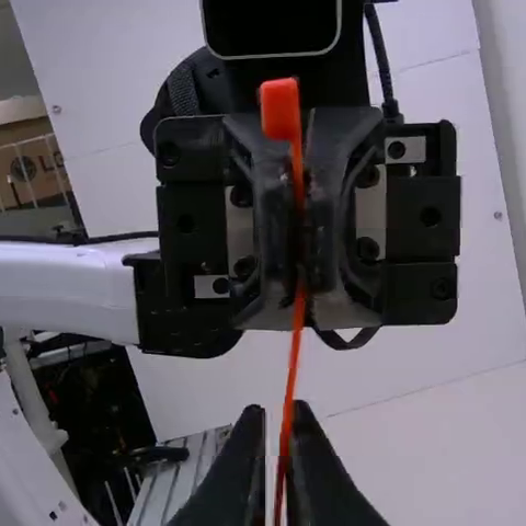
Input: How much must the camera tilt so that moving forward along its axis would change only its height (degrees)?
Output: 80
